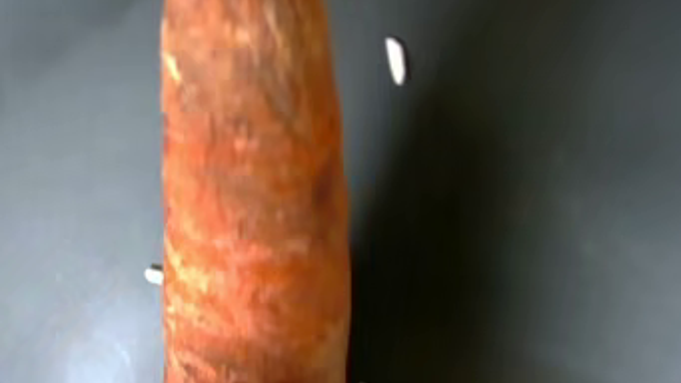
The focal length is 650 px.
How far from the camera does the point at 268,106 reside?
0.222ft

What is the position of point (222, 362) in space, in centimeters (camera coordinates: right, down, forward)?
(-1.3, 1.9, 7.1)

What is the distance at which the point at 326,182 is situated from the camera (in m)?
0.072

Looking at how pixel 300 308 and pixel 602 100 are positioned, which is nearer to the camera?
pixel 300 308

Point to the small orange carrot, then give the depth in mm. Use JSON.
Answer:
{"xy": [248, 174], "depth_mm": 68}

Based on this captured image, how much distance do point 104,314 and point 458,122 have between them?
70mm

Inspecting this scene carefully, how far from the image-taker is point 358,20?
9.7 centimetres

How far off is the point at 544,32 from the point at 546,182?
0.068 ft

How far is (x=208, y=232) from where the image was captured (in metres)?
0.069

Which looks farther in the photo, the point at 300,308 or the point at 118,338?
the point at 118,338

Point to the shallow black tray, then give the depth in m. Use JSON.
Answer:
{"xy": [610, 94], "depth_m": 0.094}

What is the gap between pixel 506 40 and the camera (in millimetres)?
95

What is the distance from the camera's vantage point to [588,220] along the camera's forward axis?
0.320 ft

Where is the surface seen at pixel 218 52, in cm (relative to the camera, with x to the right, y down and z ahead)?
(-1.3, -1.4, 6.7)

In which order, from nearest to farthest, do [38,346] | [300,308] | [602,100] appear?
[300,308] → [602,100] → [38,346]

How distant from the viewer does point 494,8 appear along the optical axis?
0.094 metres

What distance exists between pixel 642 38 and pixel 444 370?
0.055 meters

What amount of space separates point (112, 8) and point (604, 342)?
0.091 meters

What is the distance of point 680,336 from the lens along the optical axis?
9.8cm
